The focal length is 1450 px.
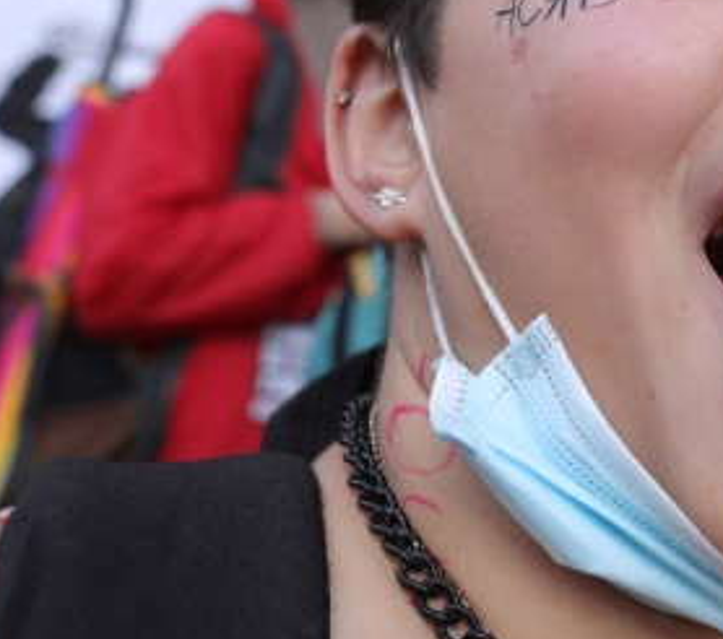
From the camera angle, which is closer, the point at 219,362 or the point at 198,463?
the point at 198,463

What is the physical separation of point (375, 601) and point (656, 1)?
0.52 metres

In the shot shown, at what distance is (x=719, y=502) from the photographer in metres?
1.05

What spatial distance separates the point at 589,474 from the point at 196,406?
1538 millimetres

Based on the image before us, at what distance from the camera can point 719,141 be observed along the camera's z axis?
1.07 meters

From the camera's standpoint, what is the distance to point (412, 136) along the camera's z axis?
1286 mm

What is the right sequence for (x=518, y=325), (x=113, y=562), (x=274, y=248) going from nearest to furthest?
(x=113, y=562) → (x=518, y=325) → (x=274, y=248)

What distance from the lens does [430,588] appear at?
1168 mm

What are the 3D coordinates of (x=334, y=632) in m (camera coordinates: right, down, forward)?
(-0.02, 0.23, 1.11)

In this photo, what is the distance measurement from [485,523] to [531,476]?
94mm

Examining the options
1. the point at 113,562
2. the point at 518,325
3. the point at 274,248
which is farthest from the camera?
the point at 274,248

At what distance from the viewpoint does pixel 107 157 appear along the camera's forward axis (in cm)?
278

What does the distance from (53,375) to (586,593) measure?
6.31 ft

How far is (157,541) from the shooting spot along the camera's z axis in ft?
3.33

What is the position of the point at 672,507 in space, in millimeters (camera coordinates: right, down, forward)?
(229, 138, 1076)

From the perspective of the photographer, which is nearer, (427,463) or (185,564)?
(185,564)

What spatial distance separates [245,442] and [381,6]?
1281mm

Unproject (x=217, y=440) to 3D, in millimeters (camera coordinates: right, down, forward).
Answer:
(-244, 203, 2525)

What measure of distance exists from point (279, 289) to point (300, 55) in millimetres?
452

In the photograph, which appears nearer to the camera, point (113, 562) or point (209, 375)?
point (113, 562)

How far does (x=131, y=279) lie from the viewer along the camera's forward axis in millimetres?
2549

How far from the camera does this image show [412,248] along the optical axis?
4.26 ft

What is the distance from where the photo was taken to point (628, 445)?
43.5 inches
